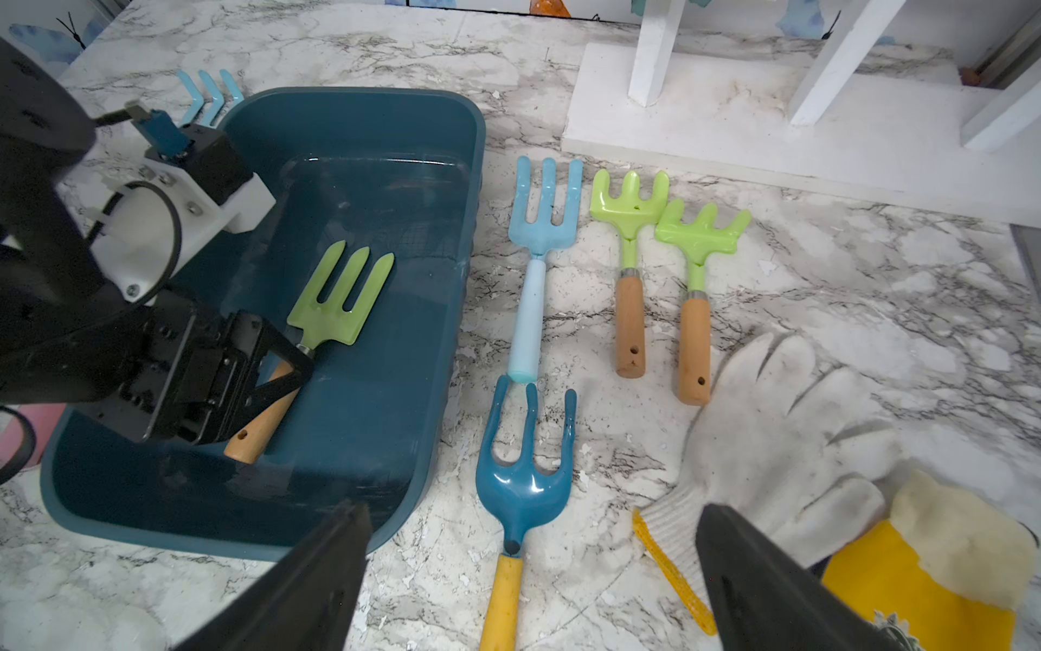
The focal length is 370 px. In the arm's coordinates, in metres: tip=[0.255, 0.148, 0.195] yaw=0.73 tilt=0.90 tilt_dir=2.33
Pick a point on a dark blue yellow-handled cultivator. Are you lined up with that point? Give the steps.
Dark blue yellow-handled cultivator: at (521, 484)
Where the gripper would land if lowered straight down: (533, 515)
Error right in the image ≈ -0.008 m
Error up in the image ≈ 0.019 m
Image right, in the arm's axes = (cos(yaw), sin(yaw)) = (cos(0.73), sin(0.73)) = (0.745, 0.667)
Image up, in the arm's axes = (-sin(yaw), cos(yaw)) = (-0.667, 0.745)
Move = error right * image right + error up * image up = -0.008 * (0.745, 0.667) + 0.019 * (-0.667, 0.745) = (-0.019, 0.009) m
New position = tip + move = (0.255, 0.148) + (-0.019, 0.009) = (0.236, 0.157) m
Length of the move = sqrt((-0.019)^2 + 0.009^2) = 0.021 m
Lined up (within 0.02 m)? 0.021 >= 0.02, so no
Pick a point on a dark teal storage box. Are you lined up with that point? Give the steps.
Dark teal storage box: at (367, 394)
Where the gripper would land if lowered straight down: (533, 515)
Error right in the image ≈ -0.135 m
Error up in the image ≈ 0.082 m
Image right, in the arm's axes = (cos(yaw), sin(yaw)) = (cos(0.73), sin(0.73)) = (0.745, 0.667)
Image up, in the arm's axes = (-sin(yaw), cos(yaw)) = (-0.667, 0.745)
Move = error right * image right + error up * image up = -0.135 * (0.745, 0.667) + 0.082 * (-0.667, 0.745) = (-0.155, -0.029) m
New position = tip + move = (0.255, 0.148) + (-0.155, -0.029) = (0.100, 0.119) m
Length of the move = sqrt((-0.155)^2 + (-0.029)^2) = 0.158 m
Lined up (within 0.02 m)? 0.158 >= 0.02, so no
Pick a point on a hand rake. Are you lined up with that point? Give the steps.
Hand rake: at (342, 294)
Where the gripper would land if lowered straight down: (533, 515)
Error right in the image ≈ -0.171 m
Error up in the image ≈ 0.166 m
Image right, in the arm's axes = (cos(yaw), sin(yaw)) = (cos(0.73), sin(0.73)) = (0.745, 0.667)
Image up, in the arm's axes = (-sin(yaw), cos(yaw)) = (-0.667, 0.745)
Move = error right * image right + error up * image up = -0.171 * (0.745, 0.667) + 0.166 * (-0.667, 0.745) = (-0.238, 0.010) m
New position = tip + move = (0.255, 0.148) + (-0.238, 0.010) = (0.017, 0.158) m
Length of the move = sqrt((-0.238)^2 + 0.010^2) = 0.238 m
Lined up (within 0.02 m)? 0.238 >= 0.02, so no
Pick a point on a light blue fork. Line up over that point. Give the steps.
Light blue fork: at (543, 226)
Where the gripper would land if lowered straight down: (533, 515)
Error right in the image ≈ 0.011 m
Error up in the image ≈ 0.231 m
Image right, in the arm's axes = (cos(yaw), sin(yaw)) = (cos(0.73), sin(0.73)) = (0.745, 0.667)
Image up, in the arm's axes = (-sin(yaw), cos(yaw)) = (-0.667, 0.745)
Move = error right * image right + error up * image up = 0.011 * (0.745, 0.667) + 0.231 * (-0.667, 0.745) = (-0.146, 0.179) m
New position = tip + move = (0.255, 0.148) + (-0.146, 0.179) = (0.109, 0.327) m
Length of the move = sqrt((-0.146)^2 + 0.179^2) = 0.231 m
Lined up before the move (within 0.02 m)? 0.231 >= 0.02, so no
